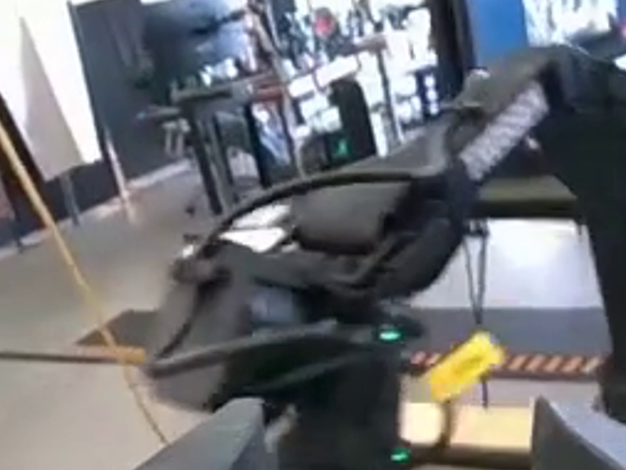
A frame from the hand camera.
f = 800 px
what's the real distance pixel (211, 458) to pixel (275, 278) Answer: ~0.28 metres
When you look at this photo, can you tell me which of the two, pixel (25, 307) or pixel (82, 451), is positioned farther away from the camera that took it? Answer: pixel (25, 307)
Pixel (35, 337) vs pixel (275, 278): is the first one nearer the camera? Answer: nope
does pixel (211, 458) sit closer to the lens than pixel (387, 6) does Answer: yep
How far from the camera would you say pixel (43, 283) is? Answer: ~5.16 metres
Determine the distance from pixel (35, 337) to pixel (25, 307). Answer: ~0.63 metres
